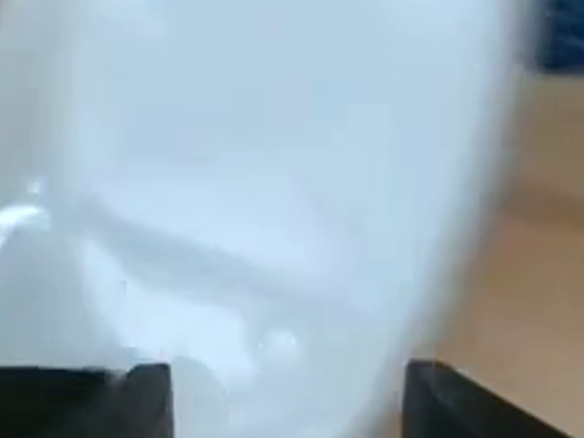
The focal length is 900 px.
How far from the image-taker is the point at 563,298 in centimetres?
31.0

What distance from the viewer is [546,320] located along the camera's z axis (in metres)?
0.320

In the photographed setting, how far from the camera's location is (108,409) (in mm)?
86

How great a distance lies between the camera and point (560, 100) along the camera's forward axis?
0.924ft

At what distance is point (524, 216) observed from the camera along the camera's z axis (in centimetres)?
30.9

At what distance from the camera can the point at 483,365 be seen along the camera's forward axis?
1.153 ft

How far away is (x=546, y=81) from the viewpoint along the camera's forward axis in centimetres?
28.3

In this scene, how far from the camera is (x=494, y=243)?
0.323m

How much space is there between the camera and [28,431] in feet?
0.795
